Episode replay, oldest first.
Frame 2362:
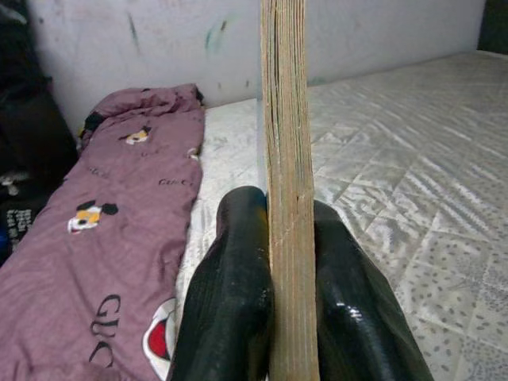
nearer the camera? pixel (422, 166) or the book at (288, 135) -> The book at (288, 135), by the look of it.
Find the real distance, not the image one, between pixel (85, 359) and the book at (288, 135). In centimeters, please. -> About 52.0 centimetres.
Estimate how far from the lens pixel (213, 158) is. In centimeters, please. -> It's roughly 97.8 centimetres from the lens.
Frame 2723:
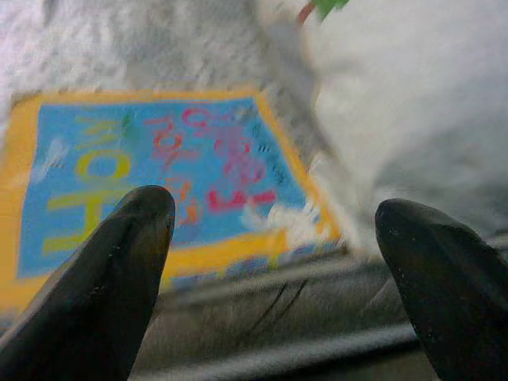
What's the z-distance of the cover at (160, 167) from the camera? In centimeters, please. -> I'd estimate 21.0 centimetres.
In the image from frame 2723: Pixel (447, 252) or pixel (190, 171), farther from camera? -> Pixel (190, 171) is further away.
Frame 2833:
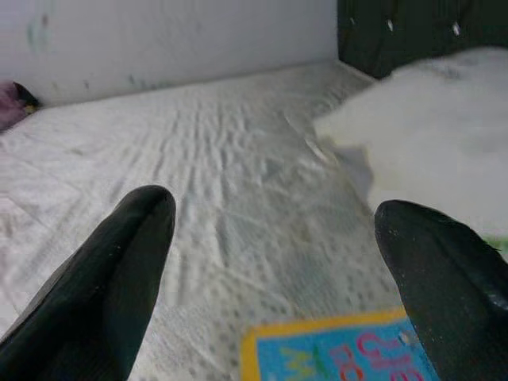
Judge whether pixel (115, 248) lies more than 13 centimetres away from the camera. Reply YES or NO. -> NO.
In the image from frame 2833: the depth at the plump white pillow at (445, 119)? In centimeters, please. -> It's 36.5 centimetres away.
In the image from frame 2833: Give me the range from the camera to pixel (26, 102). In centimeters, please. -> Roughly 126.0 centimetres from the viewpoint.
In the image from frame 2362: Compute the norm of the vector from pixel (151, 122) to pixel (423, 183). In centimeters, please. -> Around 98.3 centimetres.
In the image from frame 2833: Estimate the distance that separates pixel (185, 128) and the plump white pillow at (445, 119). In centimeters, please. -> Around 66.7 centimetres, point to point.
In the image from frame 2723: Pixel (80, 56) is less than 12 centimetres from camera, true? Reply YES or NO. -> NO.
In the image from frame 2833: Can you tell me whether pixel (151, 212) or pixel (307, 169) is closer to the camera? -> Pixel (151, 212), by the look of it.
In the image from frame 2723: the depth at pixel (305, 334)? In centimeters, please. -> Around 20.3 centimetres.
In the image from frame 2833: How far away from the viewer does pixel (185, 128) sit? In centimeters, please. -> Somewhere near 88.7 centimetres.
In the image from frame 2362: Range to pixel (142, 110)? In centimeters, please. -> Roughly 131.2 centimetres from the viewpoint.
